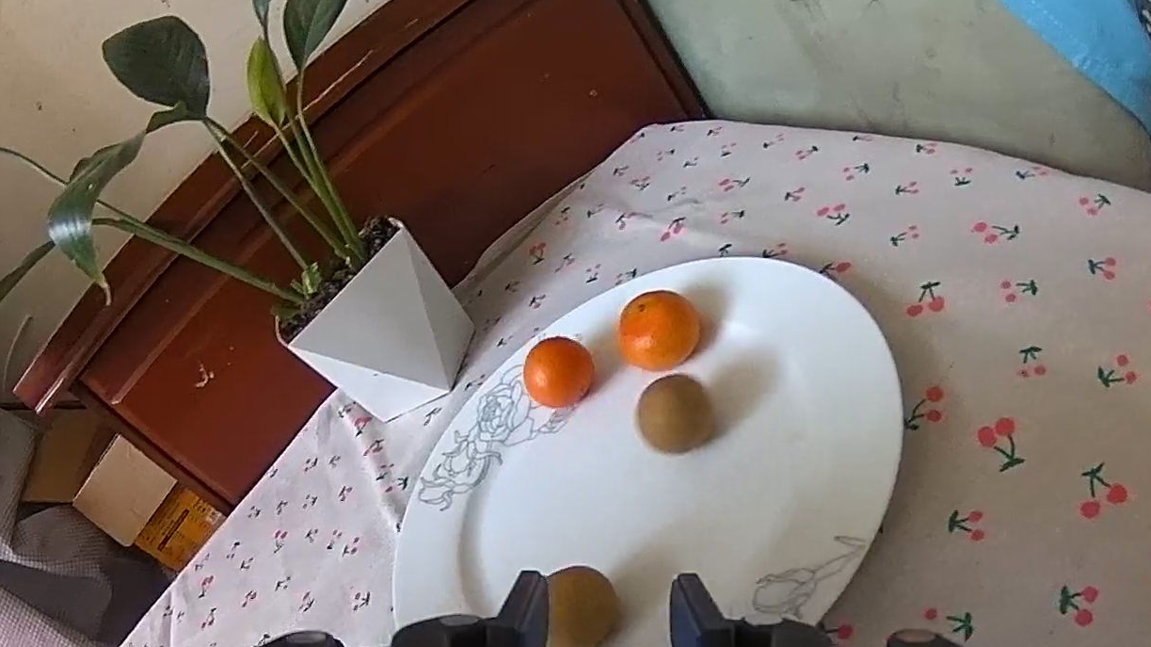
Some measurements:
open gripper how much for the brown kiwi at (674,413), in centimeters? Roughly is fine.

3 centimeters

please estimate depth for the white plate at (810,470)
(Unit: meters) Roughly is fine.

0.21 meters

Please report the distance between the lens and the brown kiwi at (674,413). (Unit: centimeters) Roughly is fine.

24 centimeters

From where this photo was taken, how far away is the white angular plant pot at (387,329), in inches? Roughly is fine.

14 inches

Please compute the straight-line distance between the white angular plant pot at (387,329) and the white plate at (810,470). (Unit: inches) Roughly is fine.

9 inches

